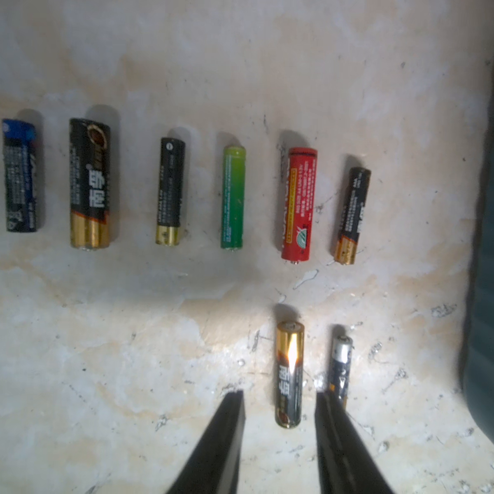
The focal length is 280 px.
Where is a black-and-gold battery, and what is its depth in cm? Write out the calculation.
Position in the image: (289, 380)
Edge pixels: (287, 428), (290, 321)
Span in pixels = √((290 − 287)² + (428 − 321)²) = 107 px
Physical span ≈ 5.0 cm
Depth = focal length × physical span / span in pixels = 280 × 5.0 / 107 = 13.1 cm
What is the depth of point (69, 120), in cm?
10.7
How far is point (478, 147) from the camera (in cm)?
14.2
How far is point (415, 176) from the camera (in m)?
0.14
